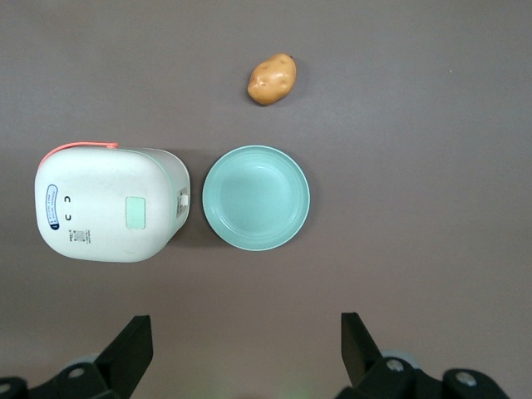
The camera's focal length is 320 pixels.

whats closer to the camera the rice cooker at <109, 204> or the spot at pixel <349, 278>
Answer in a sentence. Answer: Of the rice cooker at <109, 204> and the spot at pixel <349, 278>, the one in front from the camera's view is the rice cooker at <109, 204>.
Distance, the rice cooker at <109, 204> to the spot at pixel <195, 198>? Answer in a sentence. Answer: Measured point to point, the rice cooker at <109, 204> and the spot at pixel <195, 198> are 200 millimetres apart.
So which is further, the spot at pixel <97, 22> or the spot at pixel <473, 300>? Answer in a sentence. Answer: Ranking the spot at pixel <97, 22> and the spot at pixel <473, 300> by depth, the farther comes out as the spot at pixel <473, 300>.
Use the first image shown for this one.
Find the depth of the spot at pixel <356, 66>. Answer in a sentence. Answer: The z-distance from the camera to the spot at pixel <356, 66> is 570 millimetres.
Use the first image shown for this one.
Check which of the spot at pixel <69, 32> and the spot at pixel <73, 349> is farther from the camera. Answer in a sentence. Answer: Out of the spot at pixel <69, 32> and the spot at pixel <73, 349>, the one further from the camera is the spot at pixel <73, 349>.
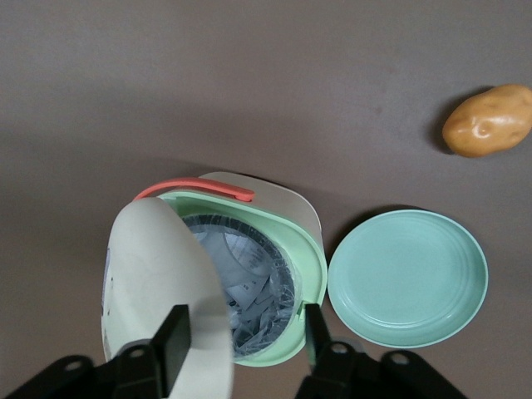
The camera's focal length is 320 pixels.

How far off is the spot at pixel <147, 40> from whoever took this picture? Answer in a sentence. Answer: From the viewpoint of this photo, the spot at pixel <147, 40> is 407 millimetres away.
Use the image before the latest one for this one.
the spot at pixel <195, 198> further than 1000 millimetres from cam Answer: No.
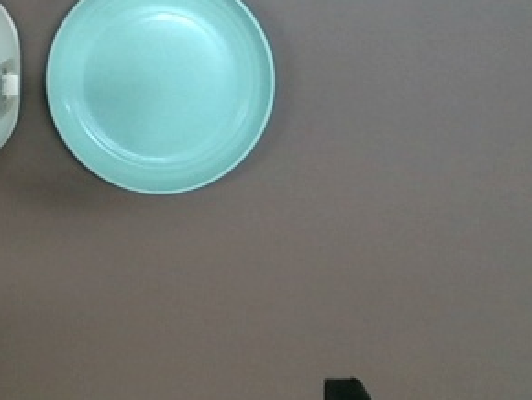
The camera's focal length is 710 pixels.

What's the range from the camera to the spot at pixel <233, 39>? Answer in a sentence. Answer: The camera sees the spot at pixel <233, 39> at a depth of 610 millimetres.
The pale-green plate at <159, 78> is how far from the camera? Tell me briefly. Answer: The depth of the pale-green plate at <159, 78> is 616 millimetres.
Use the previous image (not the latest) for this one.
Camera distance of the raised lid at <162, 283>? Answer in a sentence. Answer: The raised lid at <162, 283> has a depth from the camera of 172 millimetres.
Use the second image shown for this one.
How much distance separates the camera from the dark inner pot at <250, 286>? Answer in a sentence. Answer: The distance between the lens and the dark inner pot at <250, 286> is 292 millimetres.
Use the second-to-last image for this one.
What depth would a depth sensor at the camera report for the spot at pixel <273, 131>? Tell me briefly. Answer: The depth of the spot at pixel <273, 131> is 412 millimetres.
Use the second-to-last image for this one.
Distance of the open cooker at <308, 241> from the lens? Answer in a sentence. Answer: The depth at the open cooker at <308, 241> is 271 millimetres.
